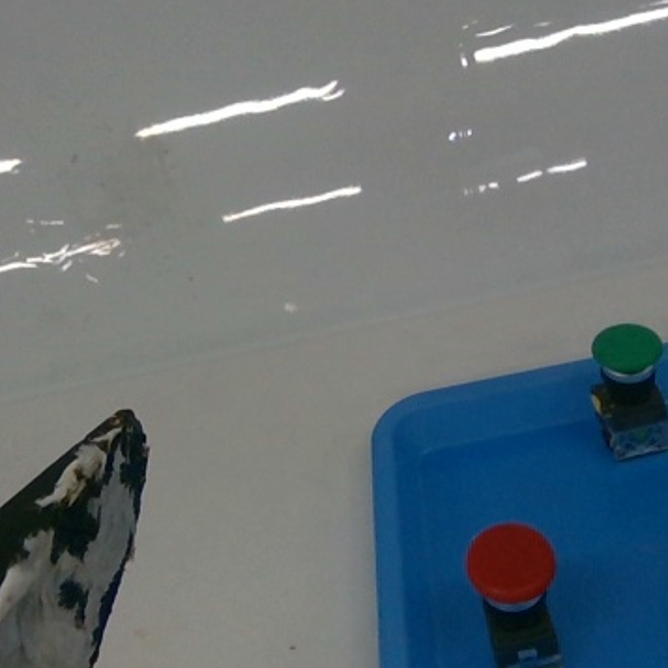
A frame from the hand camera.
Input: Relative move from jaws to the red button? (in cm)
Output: right 4.1, down 20.4, forward 11.8
